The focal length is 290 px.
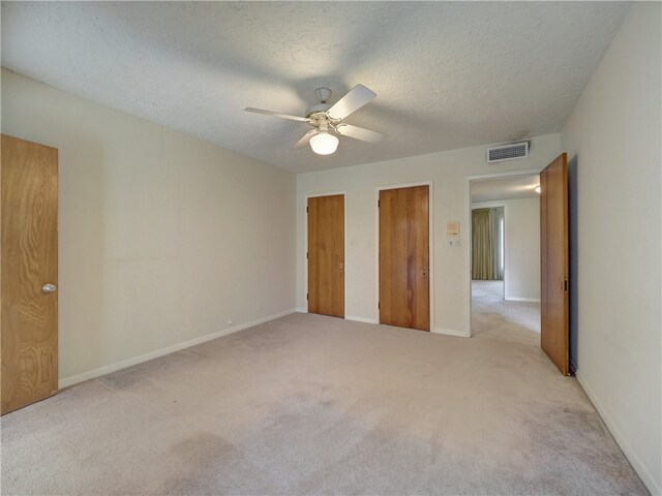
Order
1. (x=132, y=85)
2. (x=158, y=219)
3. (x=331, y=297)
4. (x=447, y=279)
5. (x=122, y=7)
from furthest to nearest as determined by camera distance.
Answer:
(x=331, y=297)
(x=447, y=279)
(x=158, y=219)
(x=132, y=85)
(x=122, y=7)

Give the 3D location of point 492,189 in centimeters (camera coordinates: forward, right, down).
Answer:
(575, 326, -118)

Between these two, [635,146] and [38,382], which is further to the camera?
[38,382]

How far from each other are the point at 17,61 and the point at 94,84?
423 mm

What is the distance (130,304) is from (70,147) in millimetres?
1507

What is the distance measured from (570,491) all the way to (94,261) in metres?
3.69

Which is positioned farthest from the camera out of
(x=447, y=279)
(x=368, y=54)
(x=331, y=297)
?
(x=331, y=297)

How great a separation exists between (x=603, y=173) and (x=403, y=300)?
268 centimetres

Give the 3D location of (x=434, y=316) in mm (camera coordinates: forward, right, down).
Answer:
(3984, 1453, 961)

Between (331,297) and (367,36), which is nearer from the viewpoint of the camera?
(367,36)

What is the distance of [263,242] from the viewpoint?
14.6ft

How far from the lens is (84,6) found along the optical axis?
1543 millimetres

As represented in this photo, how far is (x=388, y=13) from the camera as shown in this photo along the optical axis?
1583 millimetres

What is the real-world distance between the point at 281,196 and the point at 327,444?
3.81m

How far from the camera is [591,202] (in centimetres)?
223

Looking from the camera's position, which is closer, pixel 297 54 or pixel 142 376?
pixel 297 54

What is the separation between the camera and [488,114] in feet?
9.16

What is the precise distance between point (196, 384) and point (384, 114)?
3.03 m

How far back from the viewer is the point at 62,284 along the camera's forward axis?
2.39 meters

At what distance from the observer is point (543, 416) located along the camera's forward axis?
1.99m

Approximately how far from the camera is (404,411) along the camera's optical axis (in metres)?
2.06

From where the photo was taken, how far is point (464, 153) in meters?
3.80

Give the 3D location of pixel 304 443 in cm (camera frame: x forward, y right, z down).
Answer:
(173, -16, 119)
